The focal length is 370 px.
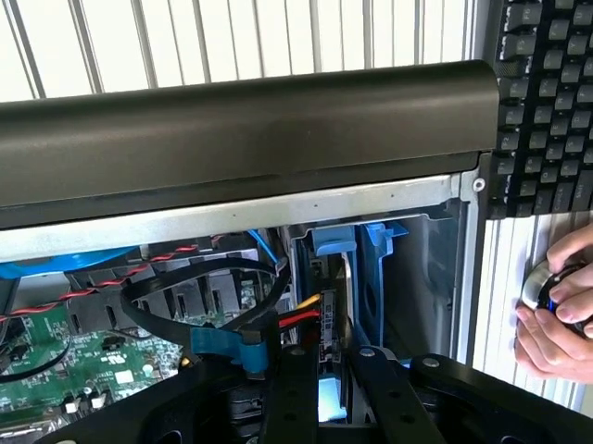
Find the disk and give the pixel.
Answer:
[334, 305]

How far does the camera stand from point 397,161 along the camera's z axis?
0.127 metres

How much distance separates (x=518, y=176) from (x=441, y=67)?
208mm

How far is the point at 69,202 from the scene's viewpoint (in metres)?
0.116

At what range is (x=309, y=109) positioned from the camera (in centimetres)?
11.7

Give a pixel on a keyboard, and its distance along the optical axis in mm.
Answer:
(547,102), 272 mm

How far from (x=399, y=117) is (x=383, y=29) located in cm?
19.0

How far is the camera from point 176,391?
0.083m

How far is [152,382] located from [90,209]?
255mm

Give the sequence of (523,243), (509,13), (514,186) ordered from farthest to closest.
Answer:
(523,243) → (514,186) → (509,13)

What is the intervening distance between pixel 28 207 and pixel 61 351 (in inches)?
9.40

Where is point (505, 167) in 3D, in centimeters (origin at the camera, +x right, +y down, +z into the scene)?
(16.2, -4.5, 28.1)

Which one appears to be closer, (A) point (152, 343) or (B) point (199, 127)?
(B) point (199, 127)

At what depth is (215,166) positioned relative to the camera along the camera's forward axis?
0.117 m

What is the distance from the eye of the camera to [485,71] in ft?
0.410

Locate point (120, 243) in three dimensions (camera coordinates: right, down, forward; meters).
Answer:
(-0.059, 0.006, 0.123)

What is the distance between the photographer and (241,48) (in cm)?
26.3

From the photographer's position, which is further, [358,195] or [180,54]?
[180,54]

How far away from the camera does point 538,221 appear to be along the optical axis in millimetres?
347
